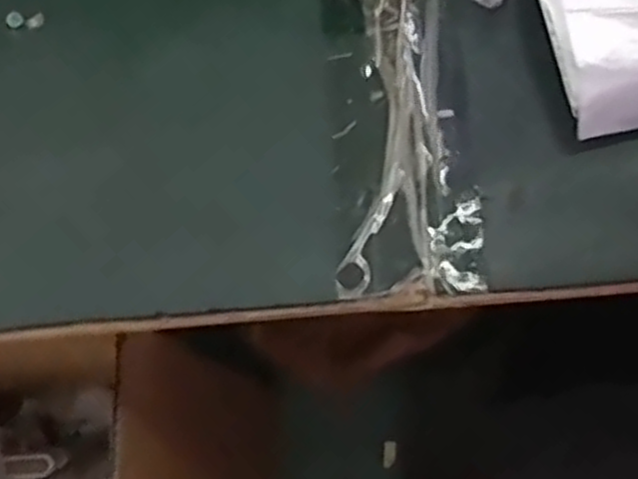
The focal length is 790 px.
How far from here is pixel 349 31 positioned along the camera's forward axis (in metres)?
0.437

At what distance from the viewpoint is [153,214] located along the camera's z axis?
55.4cm

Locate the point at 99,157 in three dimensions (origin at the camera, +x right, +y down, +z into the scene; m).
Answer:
(-0.145, -0.057, 0.537)

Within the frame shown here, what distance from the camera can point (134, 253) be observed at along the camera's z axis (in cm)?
55.7

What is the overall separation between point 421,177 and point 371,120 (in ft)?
0.143

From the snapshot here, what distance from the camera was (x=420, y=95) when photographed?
0.419 m

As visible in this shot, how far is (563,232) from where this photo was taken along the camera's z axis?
439mm

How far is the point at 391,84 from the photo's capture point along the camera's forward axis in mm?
423

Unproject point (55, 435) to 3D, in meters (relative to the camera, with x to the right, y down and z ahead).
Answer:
(-0.276, 0.202, 0.904)

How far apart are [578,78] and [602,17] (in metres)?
0.032

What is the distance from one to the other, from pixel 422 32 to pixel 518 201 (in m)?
0.111

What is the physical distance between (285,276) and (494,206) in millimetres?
179

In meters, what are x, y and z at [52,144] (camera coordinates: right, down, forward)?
(-0.172, -0.064, 0.529)

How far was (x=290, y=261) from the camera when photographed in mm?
566

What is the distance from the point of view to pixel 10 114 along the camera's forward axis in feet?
1.697

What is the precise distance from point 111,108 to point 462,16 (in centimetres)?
24.2

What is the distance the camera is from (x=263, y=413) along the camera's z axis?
42.82 inches
